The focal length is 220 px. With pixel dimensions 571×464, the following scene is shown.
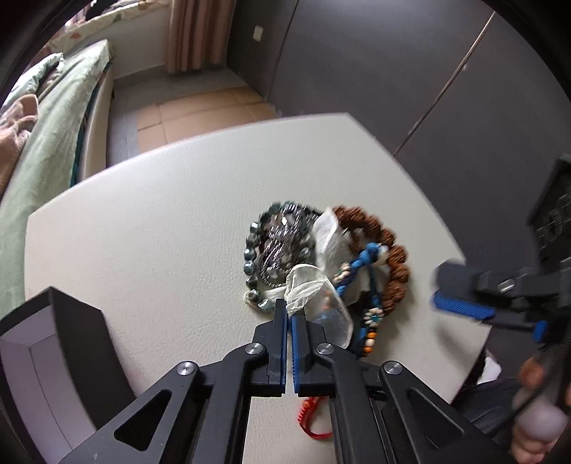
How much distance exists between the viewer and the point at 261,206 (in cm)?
17.2

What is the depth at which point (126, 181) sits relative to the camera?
0.493ft

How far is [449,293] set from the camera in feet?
0.27

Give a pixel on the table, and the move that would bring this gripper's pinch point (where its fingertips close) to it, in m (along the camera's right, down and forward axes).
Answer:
(142, 221), offset (-0.110, -0.055, 0.011)

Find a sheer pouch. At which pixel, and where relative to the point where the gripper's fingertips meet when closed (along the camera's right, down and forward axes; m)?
[314,289], offset (0.015, -0.012, -0.013)

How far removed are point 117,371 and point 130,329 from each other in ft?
0.10

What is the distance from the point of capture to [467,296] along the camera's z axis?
0.07 meters

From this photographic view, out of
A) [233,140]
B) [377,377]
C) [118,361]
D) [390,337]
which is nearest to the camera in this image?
[377,377]

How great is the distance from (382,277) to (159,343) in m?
0.17

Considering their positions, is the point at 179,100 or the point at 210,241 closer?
the point at 210,241

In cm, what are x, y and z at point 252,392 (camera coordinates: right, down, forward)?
(-1.2, 5.1, 6.5)

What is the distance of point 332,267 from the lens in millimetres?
133

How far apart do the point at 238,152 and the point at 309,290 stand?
14.7 cm

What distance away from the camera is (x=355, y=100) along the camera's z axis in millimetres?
582

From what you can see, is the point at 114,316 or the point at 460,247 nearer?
the point at 114,316

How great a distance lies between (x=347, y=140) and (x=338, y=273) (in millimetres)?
187

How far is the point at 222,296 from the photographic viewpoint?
0.14 m

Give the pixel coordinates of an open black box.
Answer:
(53, 342)

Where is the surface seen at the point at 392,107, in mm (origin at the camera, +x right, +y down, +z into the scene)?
(307, -410, 490)

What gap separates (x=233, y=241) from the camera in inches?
6.06
